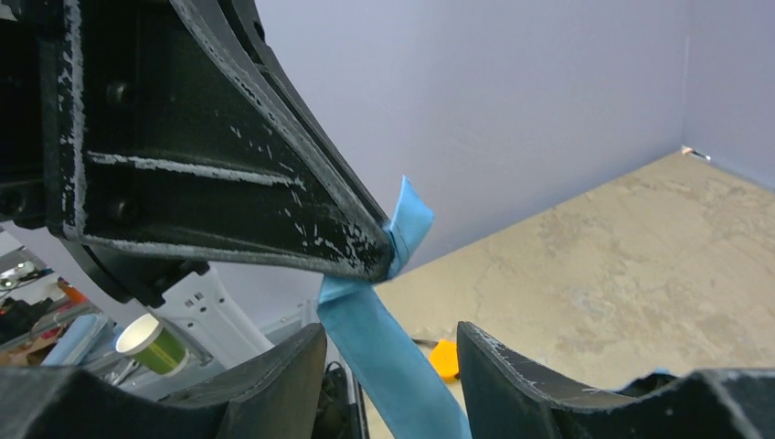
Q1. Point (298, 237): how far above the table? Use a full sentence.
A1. Measured up from the table, point (298, 237) is at 45.2 cm.

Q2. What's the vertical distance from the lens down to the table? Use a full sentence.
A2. The camera is 50.6 cm above the table.

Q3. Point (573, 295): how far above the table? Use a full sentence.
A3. Measured up from the table, point (573, 295) is at 0.0 cm.

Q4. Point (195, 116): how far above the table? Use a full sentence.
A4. Measured up from the table, point (195, 116) is at 48.9 cm.

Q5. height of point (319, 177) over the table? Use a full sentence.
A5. Measured up from the table, point (319, 177) is at 46.5 cm.

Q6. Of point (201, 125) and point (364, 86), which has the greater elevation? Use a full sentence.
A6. The one that's higher is point (201, 125).

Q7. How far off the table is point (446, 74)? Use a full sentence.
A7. Relative to the table, the height of point (446, 74) is 31.2 cm.

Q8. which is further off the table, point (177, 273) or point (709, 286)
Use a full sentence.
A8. The one that's higher is point (177, 273).

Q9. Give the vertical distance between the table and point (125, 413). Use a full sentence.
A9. Point (125, 413) is 47.7 cm above the table.

